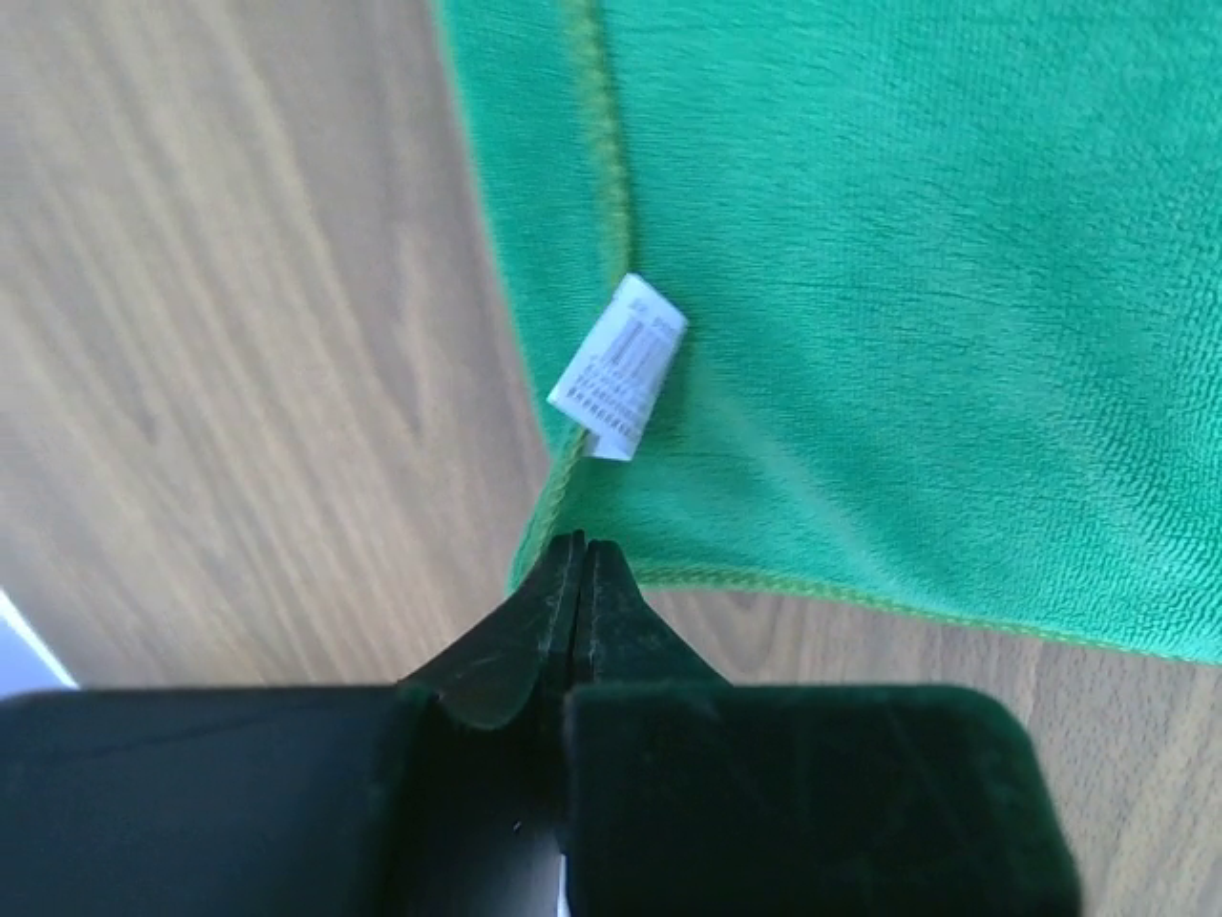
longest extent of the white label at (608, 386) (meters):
0.03
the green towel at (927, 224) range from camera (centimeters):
12
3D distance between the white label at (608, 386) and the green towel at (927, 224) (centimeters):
6
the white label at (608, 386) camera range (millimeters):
135
